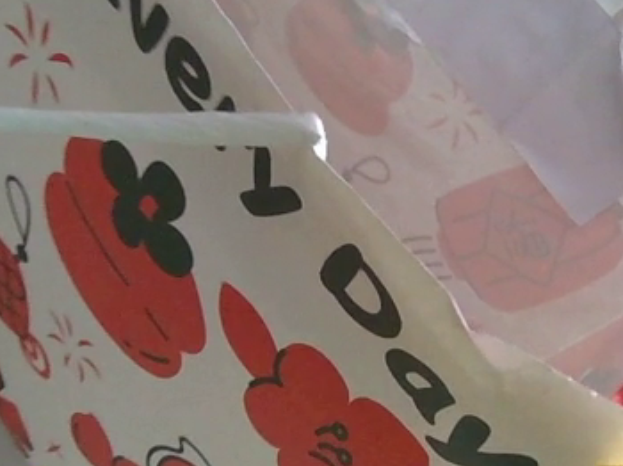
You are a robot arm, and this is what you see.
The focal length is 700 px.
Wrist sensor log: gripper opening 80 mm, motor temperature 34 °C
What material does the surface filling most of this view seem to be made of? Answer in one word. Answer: Paper
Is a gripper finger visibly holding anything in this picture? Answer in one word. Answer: No
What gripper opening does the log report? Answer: 80 mm
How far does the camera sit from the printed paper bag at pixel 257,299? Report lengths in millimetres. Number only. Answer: 124
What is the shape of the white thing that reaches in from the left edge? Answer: Long, thin and rod-like
